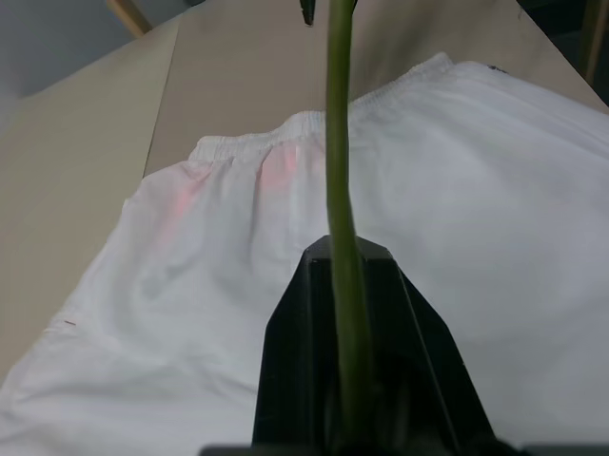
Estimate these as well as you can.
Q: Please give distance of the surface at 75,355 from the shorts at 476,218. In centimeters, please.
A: Looks like 33.1 centimeters.
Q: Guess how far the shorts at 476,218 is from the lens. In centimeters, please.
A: Roughly 22.1 centimeters.
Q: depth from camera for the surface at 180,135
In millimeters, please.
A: Close to 428 millimeters.
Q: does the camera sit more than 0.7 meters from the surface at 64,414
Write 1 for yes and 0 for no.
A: 0
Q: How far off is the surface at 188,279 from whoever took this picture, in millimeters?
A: About 286 millimeters.
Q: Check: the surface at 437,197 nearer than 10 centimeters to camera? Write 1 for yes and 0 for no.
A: 0
